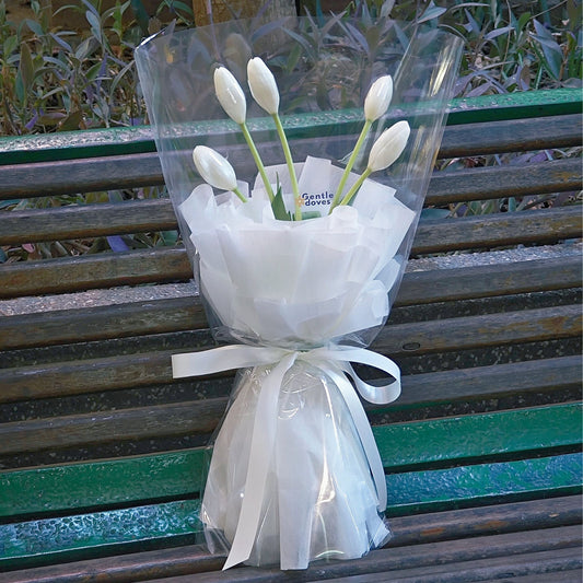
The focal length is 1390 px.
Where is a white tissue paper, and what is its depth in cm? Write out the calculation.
Position in the image: (298, 387)
Edges: (291, 568), (301, 164)
Apparent size = √((301 - 291)² + (568 - 164)²) = 404 px
Real size ≈ 38.8 cm
Distance = focal length · real size / apparent size = 1390 · 38.8 / 404 = 133.5 cm
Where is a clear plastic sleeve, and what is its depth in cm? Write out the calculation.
Position in the image: (298, 267)
Edges: (293, 564), (298, 22)
Apparent size = √((298 - 293)² + (564 - 22)²) = 542 px
Real size ≈ 53.2 cm
Distance = focal length · real size / apparent size = 1390 · 53.2 / 542 = 136.4 cm
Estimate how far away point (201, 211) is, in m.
1.35
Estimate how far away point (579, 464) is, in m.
1.53
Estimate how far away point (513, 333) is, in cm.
160.5
